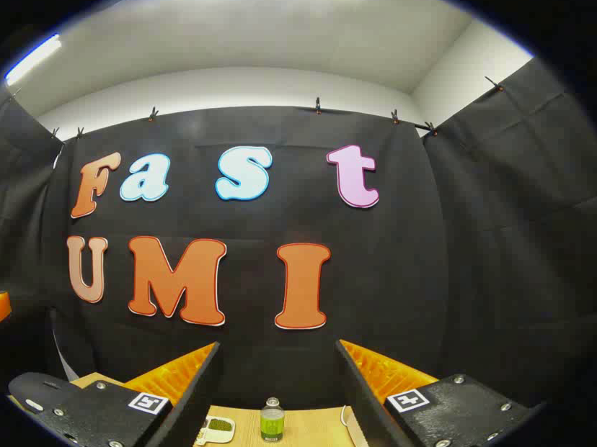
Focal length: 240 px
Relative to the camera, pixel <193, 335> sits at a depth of 23.3 in.
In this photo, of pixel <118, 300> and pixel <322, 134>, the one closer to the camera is pixel <118, 300>.
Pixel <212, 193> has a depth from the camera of 28.7 in.
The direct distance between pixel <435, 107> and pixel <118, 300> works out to 97.3 in.
